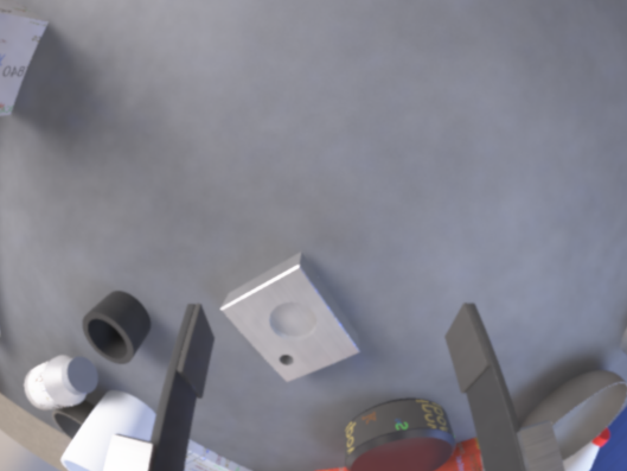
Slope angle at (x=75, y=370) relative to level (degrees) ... 90
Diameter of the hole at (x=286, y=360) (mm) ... 8
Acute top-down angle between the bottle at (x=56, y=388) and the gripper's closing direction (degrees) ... 26
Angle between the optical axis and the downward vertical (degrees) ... 20
